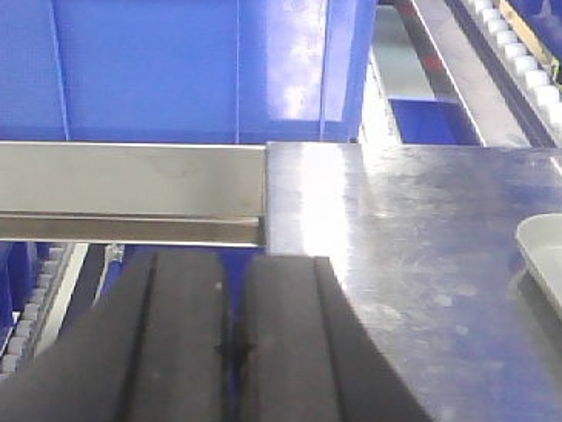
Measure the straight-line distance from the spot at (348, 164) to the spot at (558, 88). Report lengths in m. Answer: Just about 0.315 meters.
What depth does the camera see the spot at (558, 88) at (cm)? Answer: The spot at (558, 88) sits about 74.1 centimeters away.
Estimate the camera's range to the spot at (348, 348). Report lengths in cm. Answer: The spot at (348, 348) sits about 9.7 centimeters away.
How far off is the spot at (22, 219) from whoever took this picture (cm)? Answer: It's roughly 61.0 centimeters from the lens.
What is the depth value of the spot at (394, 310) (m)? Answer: It's about 0.384 meters away.
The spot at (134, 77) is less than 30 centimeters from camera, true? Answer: no
